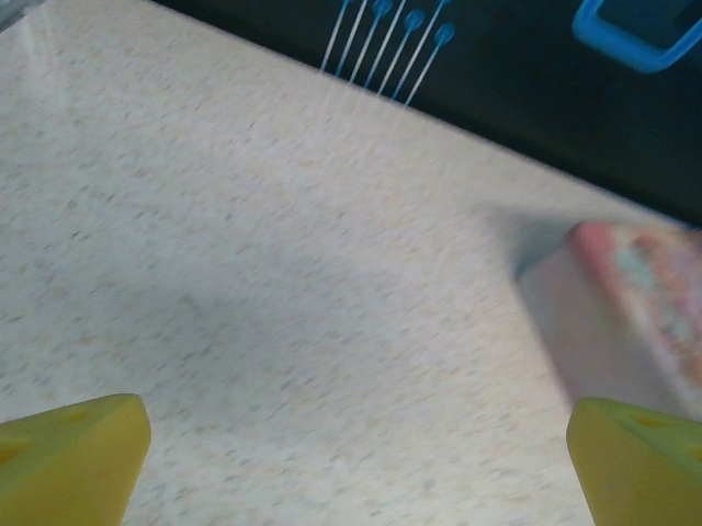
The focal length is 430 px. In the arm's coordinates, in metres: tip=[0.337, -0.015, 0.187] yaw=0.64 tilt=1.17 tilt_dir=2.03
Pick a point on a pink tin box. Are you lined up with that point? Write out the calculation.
Pink tin box: pixel (612, 300)
Going straight down, the gripper lands at: (228, 517)
Offset right in the image ≈ 0.237 m
Offset up in the image ≈ 0.141 m
Image right, in the arm's axes = (cos(yaw), sin(yaw)) = (cos(0.64), sin(0.64)) = (0.802, 0.597)
Image up, in the arm's axes = (-sin(yaw), cos(yaw)) = (-0.597, 0.802)
Move = offset right · image right + offset up · image up = 0.237 · (0.802, 0.597) + 0.141 · (-0.597, 0.802) = (0.106, 0.255) m
New position = tip + move = (0.337, -0.015) + (0.106, 0.255) = (0.443, 0.240) m
Length of the move = √(0.106² + 0.255²) = 0.276 m
Lined up (within 0.02 m)? 0.276 ≥ 0.02, so no
